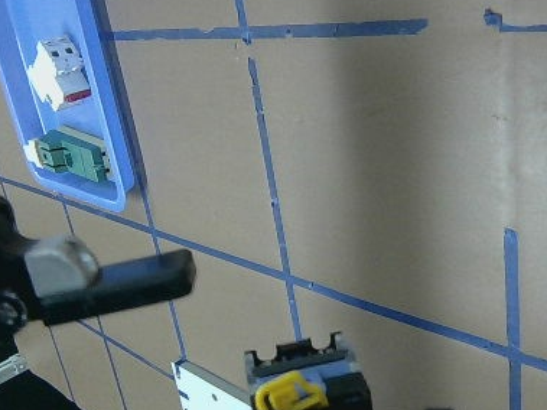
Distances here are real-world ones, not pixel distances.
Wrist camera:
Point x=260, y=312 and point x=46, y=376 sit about 901 millimetres from each other.
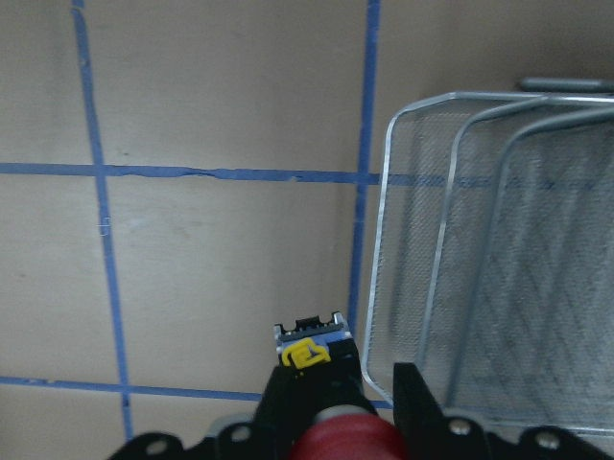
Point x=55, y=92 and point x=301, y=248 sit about 256 millimetres from each other.
